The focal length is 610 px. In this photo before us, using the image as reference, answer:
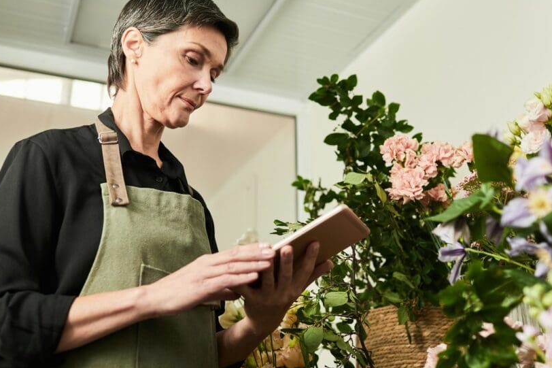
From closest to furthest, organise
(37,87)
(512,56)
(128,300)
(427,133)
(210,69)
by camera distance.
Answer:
(128,300) → (210,69) → (512,56) → (427,133) → (37,87)

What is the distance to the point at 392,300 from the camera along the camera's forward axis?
1497 mm

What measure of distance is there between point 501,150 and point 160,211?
68 centimetres

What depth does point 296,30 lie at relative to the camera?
2.55 meters

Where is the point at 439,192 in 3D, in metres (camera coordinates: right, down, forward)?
(0.41, 0.02, 1.54)

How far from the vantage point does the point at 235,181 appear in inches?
113

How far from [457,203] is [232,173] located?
2.24 meters

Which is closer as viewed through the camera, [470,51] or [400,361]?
[400,361]

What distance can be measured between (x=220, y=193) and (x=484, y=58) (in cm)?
134

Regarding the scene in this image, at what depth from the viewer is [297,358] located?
4.66 feet

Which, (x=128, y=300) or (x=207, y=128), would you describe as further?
(x=207, y=128)

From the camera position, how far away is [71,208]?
1.04 metres

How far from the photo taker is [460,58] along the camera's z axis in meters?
2.07

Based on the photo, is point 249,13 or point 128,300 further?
point 249,13

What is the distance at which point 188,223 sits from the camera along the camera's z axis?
1189 millimetres

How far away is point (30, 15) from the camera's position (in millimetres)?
2451

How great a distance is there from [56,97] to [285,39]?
3.33 feet

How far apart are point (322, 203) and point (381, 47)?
105 centimetres

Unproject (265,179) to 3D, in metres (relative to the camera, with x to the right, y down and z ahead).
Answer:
(-0.05, -0.02, 2.93)

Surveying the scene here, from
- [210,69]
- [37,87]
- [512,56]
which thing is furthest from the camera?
[37,87]

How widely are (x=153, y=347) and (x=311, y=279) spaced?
12.0 inches

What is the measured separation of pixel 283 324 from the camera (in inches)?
58.9

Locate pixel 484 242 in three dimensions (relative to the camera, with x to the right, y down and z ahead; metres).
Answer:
(0.39, 0.11, 1.15)
